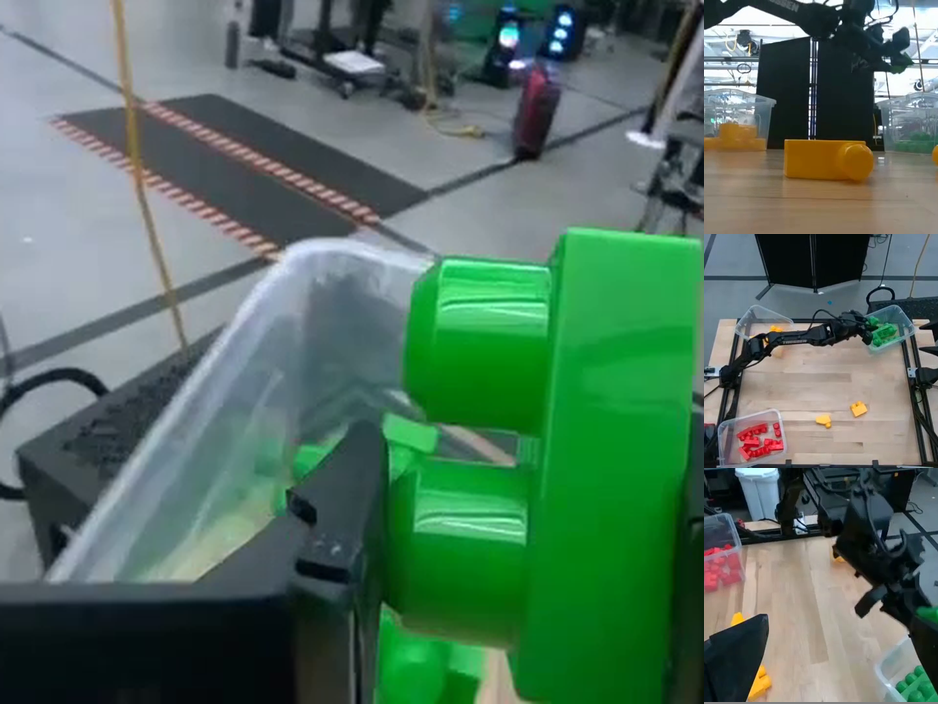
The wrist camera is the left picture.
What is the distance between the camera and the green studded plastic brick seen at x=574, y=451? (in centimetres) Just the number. 8
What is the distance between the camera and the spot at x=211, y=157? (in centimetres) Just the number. 278
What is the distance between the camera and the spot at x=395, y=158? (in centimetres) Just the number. 311
